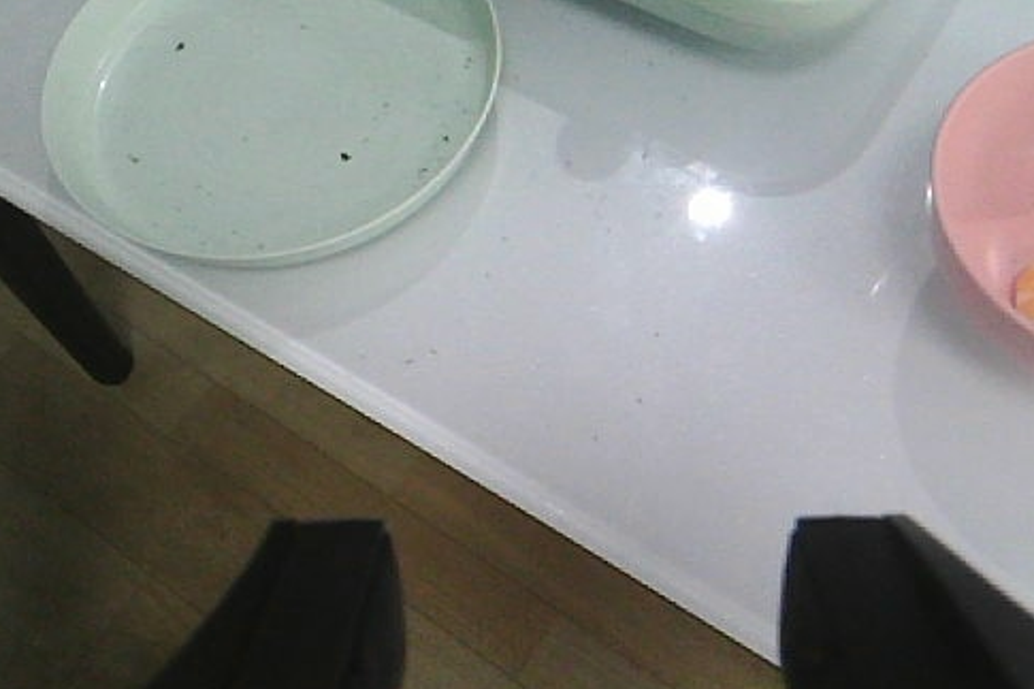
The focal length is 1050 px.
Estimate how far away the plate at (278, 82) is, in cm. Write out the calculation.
True size ≈ 18.4 cm
Opposite edges: (47, 150), (496, 22)
Apparent size = sqrt((496 - 47)^2 + (150 - 22)^2) = 467 px
Distance = focal length * true size / apparent size = 1050 * 18.4 / 467 = 41.4 cm
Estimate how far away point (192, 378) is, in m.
1.255
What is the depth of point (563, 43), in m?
0.447
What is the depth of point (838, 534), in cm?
10.7
